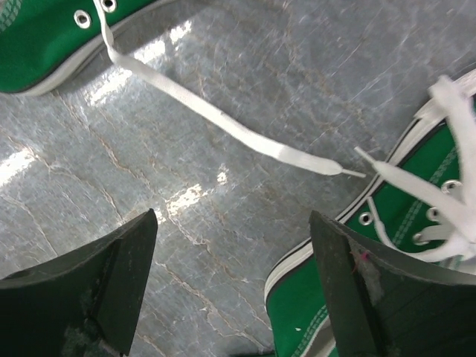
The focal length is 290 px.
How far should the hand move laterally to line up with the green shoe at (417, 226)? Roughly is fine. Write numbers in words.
Right: one hundred four millimetres.
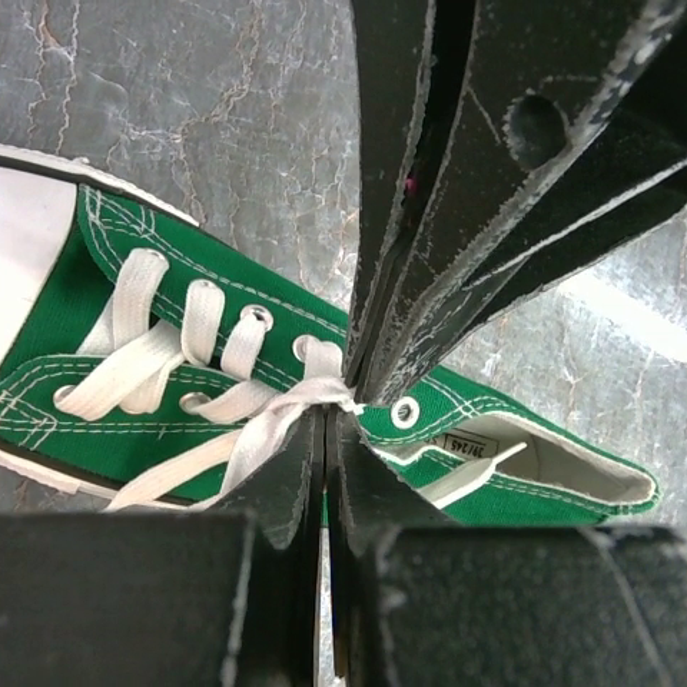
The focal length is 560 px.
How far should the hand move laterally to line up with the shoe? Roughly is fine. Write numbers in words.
Left: seventy-two millimetres.
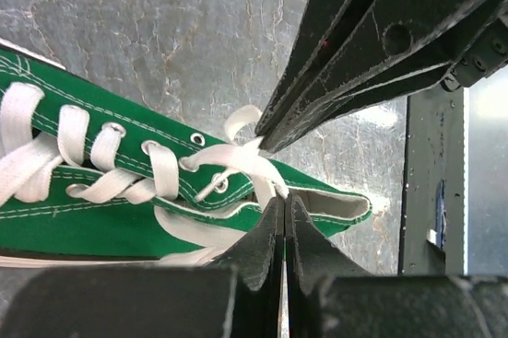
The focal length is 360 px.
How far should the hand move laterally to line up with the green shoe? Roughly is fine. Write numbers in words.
Left: seventy-three millimetres.
